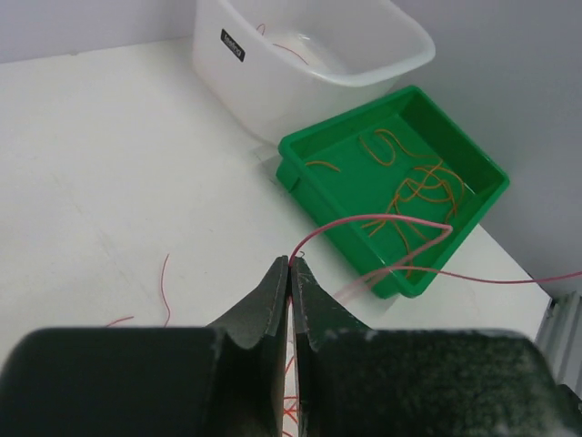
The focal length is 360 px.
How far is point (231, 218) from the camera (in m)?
0.43
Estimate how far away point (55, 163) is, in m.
0.38
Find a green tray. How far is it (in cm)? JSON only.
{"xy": [362, 188], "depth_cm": 54.2}
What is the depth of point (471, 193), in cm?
65.0
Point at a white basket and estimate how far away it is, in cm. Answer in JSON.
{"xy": [326, 56], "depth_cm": 69.4}
